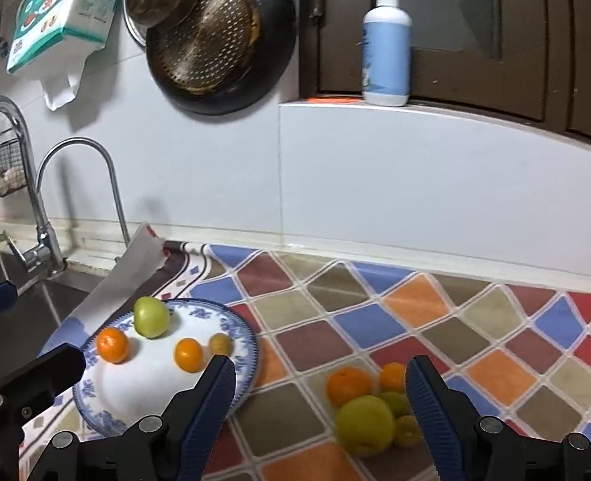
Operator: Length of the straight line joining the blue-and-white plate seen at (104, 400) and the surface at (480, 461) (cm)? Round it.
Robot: 34 centimetres.
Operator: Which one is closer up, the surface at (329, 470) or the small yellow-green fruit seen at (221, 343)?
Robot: The surface at (329, 470).
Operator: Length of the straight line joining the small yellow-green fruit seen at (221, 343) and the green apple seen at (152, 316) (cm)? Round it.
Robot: 9 centimetres.
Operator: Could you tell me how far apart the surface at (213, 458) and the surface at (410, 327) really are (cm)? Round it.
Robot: 27 centimetres.
